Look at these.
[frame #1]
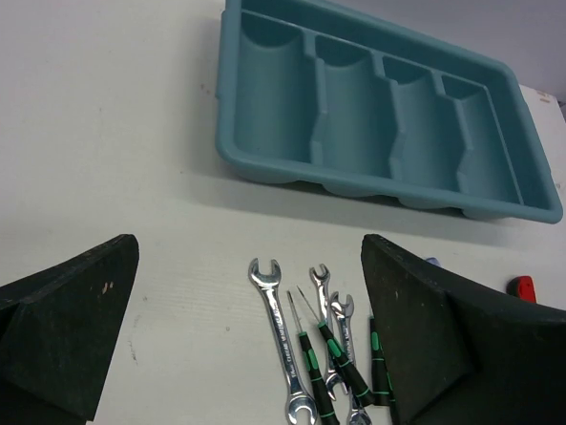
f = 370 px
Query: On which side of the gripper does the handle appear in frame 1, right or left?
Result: Right.
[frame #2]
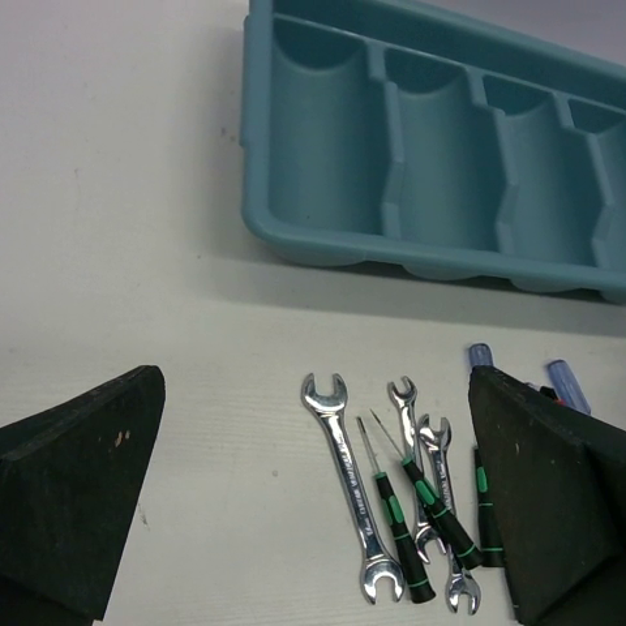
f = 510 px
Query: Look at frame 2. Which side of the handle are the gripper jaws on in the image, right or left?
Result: Left.
